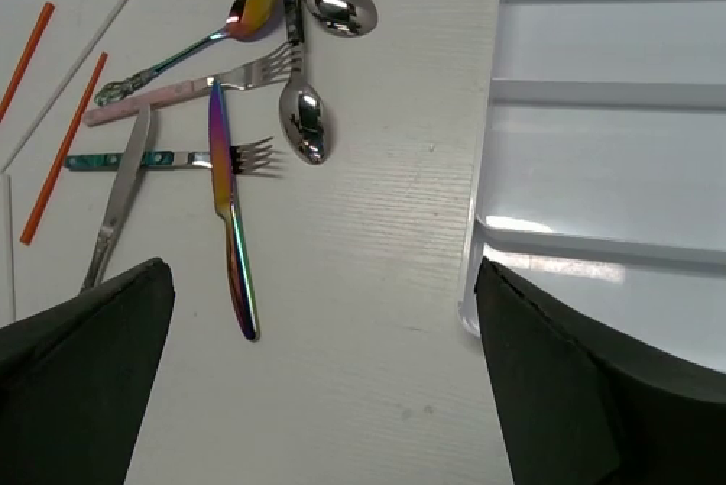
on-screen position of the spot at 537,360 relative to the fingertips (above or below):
below
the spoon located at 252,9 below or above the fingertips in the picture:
above
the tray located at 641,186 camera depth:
36.1 centimetres
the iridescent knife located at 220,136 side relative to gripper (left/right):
left
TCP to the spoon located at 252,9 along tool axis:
33.8 centimetres
